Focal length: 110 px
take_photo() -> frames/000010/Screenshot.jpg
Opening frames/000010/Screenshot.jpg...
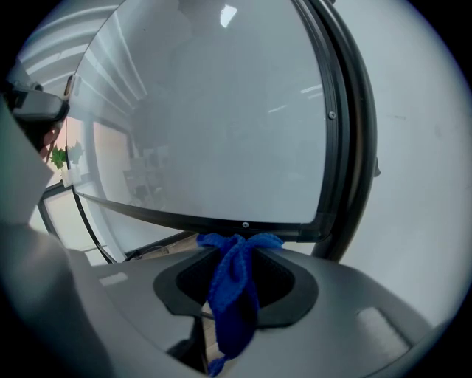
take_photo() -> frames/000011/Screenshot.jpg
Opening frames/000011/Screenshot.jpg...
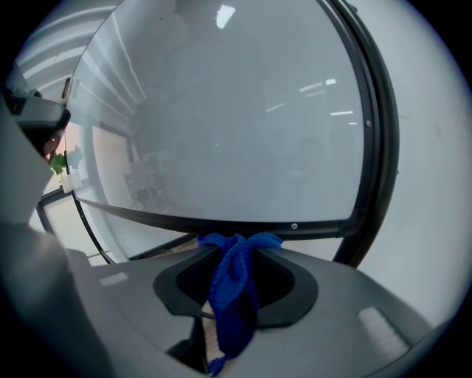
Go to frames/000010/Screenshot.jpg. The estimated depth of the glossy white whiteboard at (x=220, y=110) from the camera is 3in.
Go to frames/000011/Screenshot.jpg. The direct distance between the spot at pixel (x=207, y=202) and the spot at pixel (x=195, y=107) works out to 3in.
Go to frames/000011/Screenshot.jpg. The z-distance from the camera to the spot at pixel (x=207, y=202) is 4in.
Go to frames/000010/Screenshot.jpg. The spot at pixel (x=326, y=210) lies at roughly 3in from the camera.
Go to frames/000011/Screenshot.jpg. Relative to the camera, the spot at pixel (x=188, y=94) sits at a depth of 3in.
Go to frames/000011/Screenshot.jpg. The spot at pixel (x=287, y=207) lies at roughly 3in from the camera.
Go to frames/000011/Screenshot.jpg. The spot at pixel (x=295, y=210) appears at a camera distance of 3in.
